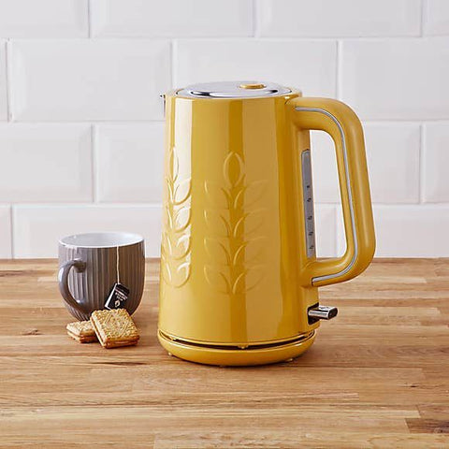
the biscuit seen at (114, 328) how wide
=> 48 mm
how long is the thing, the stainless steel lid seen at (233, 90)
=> 98 mm
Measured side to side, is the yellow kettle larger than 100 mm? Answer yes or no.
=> yes
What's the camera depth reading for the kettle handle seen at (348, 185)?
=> 1155 mm
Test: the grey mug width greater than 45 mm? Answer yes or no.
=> yes
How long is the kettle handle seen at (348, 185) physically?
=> 149 mm
